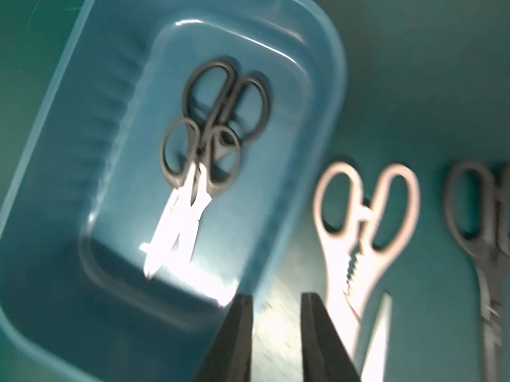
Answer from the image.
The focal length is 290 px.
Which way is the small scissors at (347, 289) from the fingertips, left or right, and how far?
right 6.6 centimetres
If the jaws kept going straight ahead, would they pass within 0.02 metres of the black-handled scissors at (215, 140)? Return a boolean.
false
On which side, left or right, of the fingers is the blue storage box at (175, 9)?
left
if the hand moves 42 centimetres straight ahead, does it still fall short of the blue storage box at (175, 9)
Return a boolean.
false
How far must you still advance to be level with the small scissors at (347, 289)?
approximately 9.5 centimetres
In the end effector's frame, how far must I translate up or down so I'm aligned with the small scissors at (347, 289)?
down 10.0 centimetres
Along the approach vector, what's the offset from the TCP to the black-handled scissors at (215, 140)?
approximately 14.2 centimetres
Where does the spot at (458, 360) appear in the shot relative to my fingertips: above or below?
below
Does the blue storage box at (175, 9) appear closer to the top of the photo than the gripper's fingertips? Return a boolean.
true
